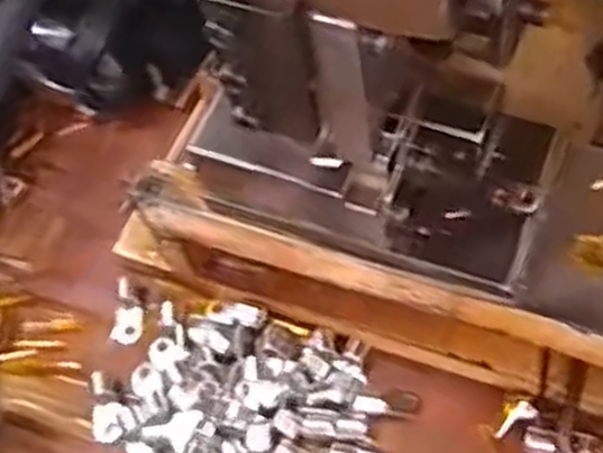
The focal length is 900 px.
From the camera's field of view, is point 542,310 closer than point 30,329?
Yes

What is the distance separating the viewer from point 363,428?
0.40 metres

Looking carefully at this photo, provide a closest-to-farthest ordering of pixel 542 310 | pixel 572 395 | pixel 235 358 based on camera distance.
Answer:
pixel 542 310 → pixel 572 395 → pixel 235 358

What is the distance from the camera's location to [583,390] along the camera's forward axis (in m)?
0.39

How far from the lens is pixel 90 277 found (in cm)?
47.9

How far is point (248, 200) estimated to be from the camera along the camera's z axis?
1.200 feet

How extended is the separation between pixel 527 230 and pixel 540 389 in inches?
3.35

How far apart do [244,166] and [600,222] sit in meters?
0.14

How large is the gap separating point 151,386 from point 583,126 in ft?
0.84

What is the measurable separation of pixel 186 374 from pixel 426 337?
111 millimetres

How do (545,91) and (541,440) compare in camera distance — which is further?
(545,91)

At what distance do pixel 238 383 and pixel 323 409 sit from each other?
41 millimetres

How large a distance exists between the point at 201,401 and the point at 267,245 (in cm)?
8.5

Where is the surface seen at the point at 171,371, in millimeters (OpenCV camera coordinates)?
(-59, 67, 430)

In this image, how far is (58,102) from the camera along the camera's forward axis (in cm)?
51.6

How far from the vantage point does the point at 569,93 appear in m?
0.47

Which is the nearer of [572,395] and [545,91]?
[572,395]

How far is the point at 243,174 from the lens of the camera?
14.01 inches

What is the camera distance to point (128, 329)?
1.485ft

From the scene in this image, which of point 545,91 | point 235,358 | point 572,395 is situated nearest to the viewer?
point 572,395

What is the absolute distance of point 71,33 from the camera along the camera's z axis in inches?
18.81

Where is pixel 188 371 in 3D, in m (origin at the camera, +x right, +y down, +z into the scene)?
(-0.051, 0.067, 0.428)

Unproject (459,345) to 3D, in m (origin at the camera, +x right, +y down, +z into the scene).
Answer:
(0.072, 0.055, 0.408)
